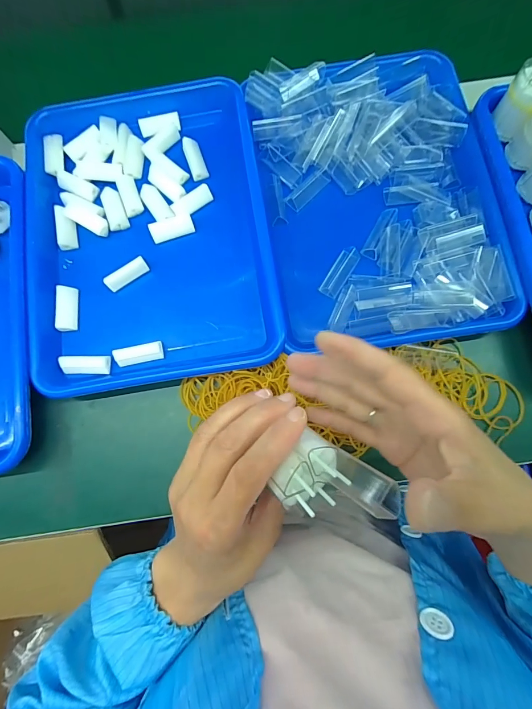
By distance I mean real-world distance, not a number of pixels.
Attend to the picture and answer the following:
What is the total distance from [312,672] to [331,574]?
0.082 meters

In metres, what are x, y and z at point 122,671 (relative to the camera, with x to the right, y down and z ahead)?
(-0.091, 0.200, 0.218)

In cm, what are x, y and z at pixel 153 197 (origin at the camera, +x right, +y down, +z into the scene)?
(-12.5, -17.5, 38.3)

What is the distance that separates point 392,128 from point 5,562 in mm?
899

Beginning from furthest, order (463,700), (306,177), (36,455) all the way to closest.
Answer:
(306,177) > (36,455) > (463,700)

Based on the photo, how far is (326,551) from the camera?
1.014 ft

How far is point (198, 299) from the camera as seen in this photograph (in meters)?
0.368

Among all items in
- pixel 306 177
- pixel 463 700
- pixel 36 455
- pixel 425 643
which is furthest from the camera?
pixel 306 177

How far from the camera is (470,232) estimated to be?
1.130 ft

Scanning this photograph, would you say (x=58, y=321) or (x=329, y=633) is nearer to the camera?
(x=329, y=633)

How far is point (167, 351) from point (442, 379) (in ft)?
0.906

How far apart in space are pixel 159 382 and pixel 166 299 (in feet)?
0.293

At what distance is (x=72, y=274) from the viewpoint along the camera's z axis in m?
0.376

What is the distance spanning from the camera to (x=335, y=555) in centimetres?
30.6

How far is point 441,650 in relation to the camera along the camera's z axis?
210 millimetres

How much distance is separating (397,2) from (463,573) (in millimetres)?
855

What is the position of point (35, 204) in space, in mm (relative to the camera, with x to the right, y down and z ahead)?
(-248, -161, 371)

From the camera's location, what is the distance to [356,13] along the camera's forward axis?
0.622 meters

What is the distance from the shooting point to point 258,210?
14.01 inches

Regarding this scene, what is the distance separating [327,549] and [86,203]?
0.431 meters

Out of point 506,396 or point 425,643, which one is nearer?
point 425,643

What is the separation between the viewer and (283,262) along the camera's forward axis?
37.4 centimetres

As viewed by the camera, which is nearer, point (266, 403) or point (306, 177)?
point (266, 403)
